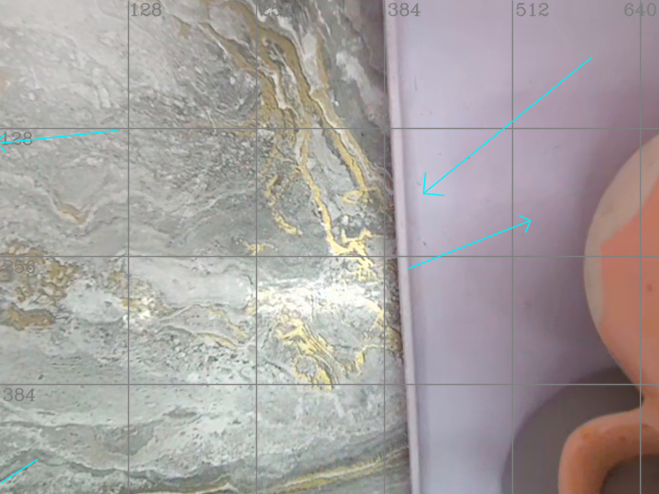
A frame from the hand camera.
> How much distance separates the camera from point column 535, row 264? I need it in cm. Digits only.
20.3
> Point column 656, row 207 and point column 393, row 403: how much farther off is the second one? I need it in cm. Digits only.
6.1
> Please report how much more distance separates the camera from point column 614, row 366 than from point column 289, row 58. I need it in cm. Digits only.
4.2
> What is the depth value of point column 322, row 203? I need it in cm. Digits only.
19.3
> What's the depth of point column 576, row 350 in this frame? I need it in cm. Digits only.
21.6
